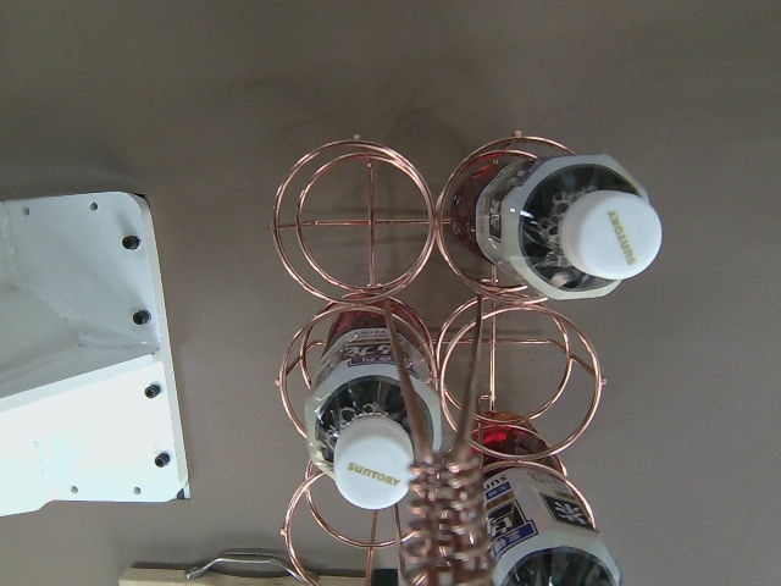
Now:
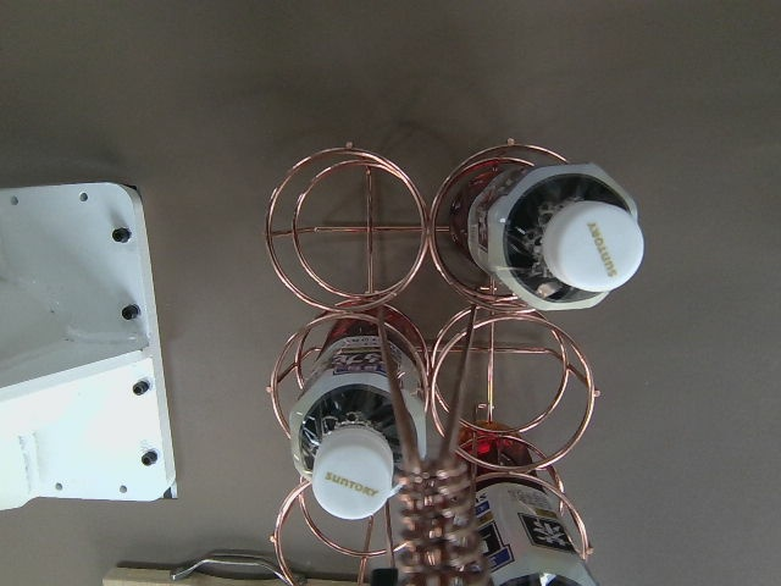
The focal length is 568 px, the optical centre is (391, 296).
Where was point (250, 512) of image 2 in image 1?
[262, 510]
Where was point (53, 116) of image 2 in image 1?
[61, 128]
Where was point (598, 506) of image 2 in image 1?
[603, 495]
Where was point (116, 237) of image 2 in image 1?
[126, 244]
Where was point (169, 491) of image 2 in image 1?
[181, 492]
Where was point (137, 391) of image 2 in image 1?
[149, 394]
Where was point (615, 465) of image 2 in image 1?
[619, 455]
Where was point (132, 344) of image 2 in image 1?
[143, 349]
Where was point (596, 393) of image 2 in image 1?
[603, 381]
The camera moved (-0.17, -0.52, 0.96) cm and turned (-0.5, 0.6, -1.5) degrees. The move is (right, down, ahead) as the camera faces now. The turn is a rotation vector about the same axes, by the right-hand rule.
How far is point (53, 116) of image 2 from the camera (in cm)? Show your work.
In image 1: (61, 128)
Lens distortion: small
With the camera's turn undone = (61, 128) rotated by (0.5, -0.6, 1.5) degrees = (57, 113)
Disparity in x = 57 − 53 = 4 px, too small to triangulate
Estimated depth ≈ 43.4 cm
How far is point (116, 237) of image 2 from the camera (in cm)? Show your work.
In image 1: (126, 244)
Lens distortion: small
With the camera's turn undone = (126, 244) rotated by (0.5, -0.6, 1.5) degrees = (120, 232)
Disparity in y = 232 − 237 = -5 px, too small to triangulate
Estimated depth ≈ 42.8 cm
